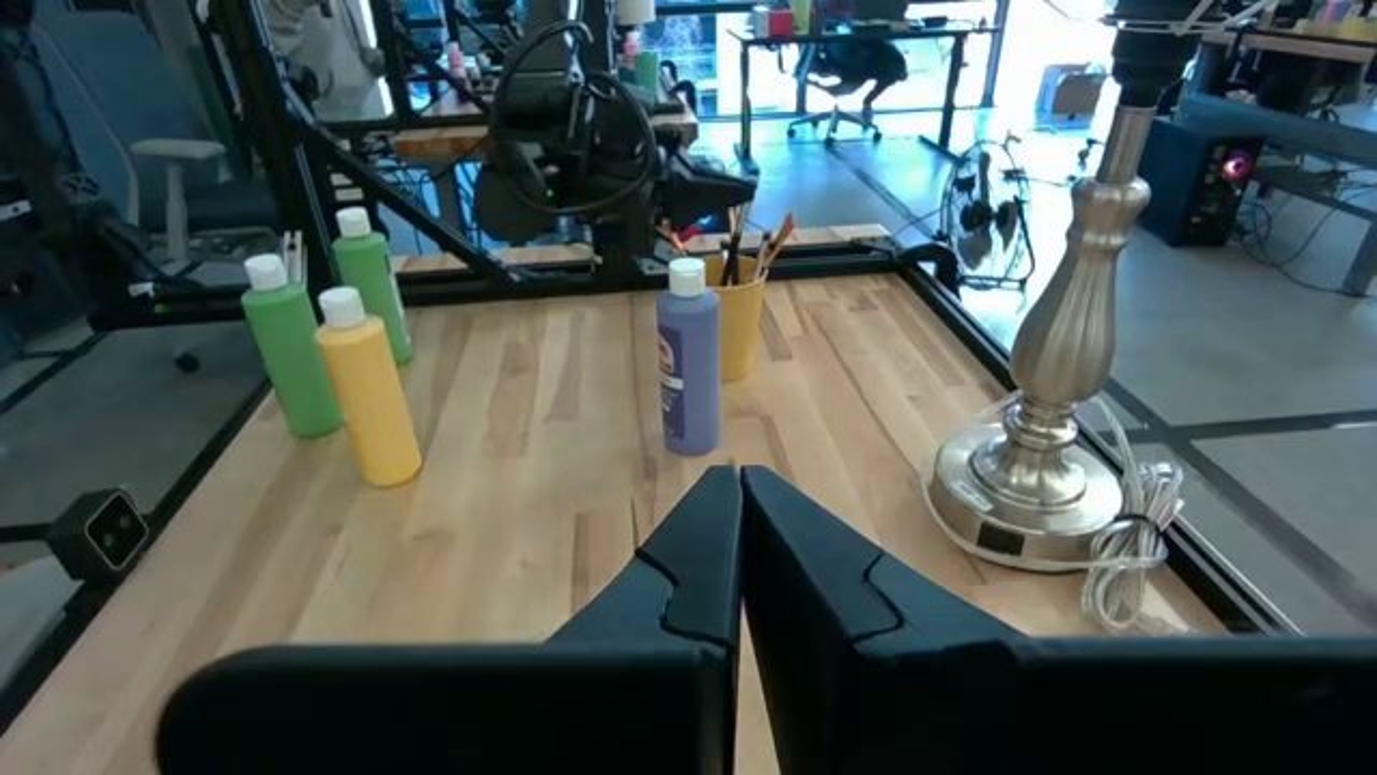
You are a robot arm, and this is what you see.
Does the blue bottle @ (685, 304) have a width larger than 2 centimetres? Reply YES or NO. -> YES.
Camera distance of the blue bottle @ (685, 304) (centimetres)? Digits only. -> 52.8
What is the distance between the yellow paint bottle @ (351, 336) and the blue bottle @ (685, 304), measured point to point (centimetres)? Digits only. -> 24.3
Before I do anything, I need to know how wide the yellow paint bottle @ (351, 336) is. Measure in centimetres. Digits only. -> 4.5
Which is closer: the yellow paint bottle @ (351, 336), the yellow cup? -> yellow paint bottle
So how long's the yellow paint bottle @ (351, 336) (centimetres)? Digits only. -> 16.4
